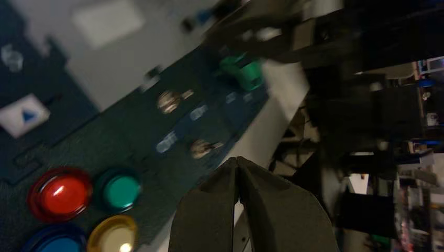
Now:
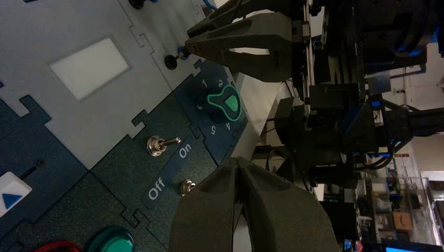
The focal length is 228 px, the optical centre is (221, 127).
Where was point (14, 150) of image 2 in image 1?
[37, 81]
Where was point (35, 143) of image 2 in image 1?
[56, 78]
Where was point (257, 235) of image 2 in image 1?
on the gripper
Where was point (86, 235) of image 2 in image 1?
[96, 168]
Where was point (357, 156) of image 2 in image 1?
[397, 143]
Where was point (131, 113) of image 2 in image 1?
[145, 68]
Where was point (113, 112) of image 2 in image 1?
[128, 64]
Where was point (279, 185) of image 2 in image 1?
on the gripper
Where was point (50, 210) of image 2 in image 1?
[66, 138]
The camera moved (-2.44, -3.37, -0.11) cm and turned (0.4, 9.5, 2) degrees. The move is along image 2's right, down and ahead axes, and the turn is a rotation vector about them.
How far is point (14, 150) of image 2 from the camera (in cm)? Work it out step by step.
In image 1: (37, 81)
Lens distortion: small
With the camera's turn undone = (37, 81) rotated by (-0.4, -9.5, -2) degrees = (-37, 83)
Disparity in y = 83 - 150 = -67 px
Pixels from centre = 83 - 127 = -44 px
Depth = (focal length * move down - pixels from centre * move ahead) / disparity = (228 * (-3.37) - (-44) * (-0.11)) / (-67) = (-768.36 - 4.84) / (-67) = -773.2 / (-67) = 11.5 cm
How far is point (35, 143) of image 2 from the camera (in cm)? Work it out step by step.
In image 1: (56, 78)
Lens distortion: small
With the camera's turn undone = (56, 78) rotated by (-0.4, -9.5, -2) degrees = (-12, 80)
Disparity in y = 80 - 143 = -63 px
Pixels from centre = 80 - 127 = -47 px
Depth = (focal length * move down - pixels from centre * move ahead) / disparity = (228 * (-3.37) - (-47) * (-0.11)) / (-63) = (-768.36 - 5.17) / (-63) = -773.53 / (-63) = 12.3 cm
